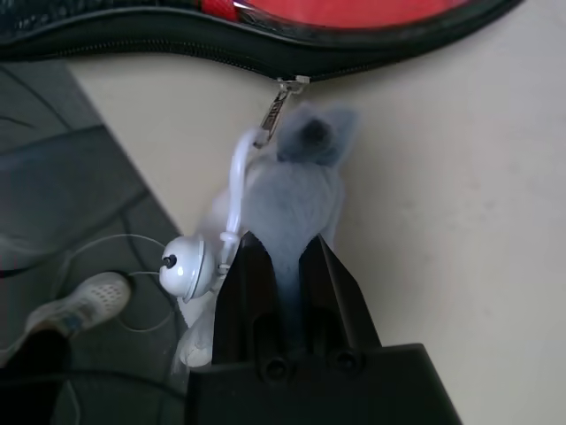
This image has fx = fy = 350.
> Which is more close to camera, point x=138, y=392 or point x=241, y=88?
point x=241, y=88
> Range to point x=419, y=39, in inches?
6.8 inches
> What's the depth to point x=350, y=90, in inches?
7.1 inches
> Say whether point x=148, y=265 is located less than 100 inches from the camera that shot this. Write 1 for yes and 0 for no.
1
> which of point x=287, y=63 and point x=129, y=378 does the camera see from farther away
point x=129, y=378
